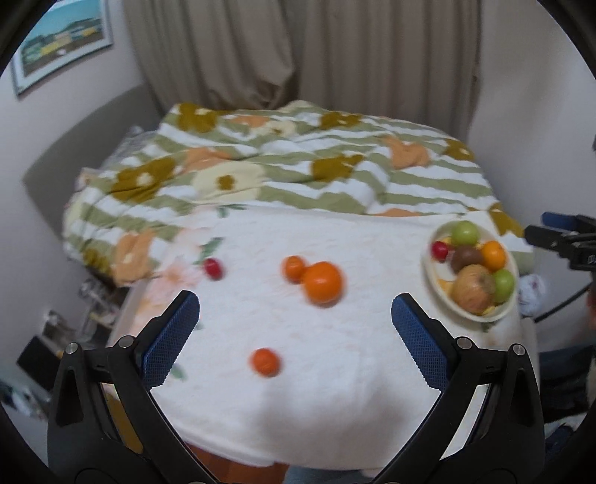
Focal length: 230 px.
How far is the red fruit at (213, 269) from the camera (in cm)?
35.0
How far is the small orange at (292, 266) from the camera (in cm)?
33.2
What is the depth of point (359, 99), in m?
1.209
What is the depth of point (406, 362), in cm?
23.5
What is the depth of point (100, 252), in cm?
65.5
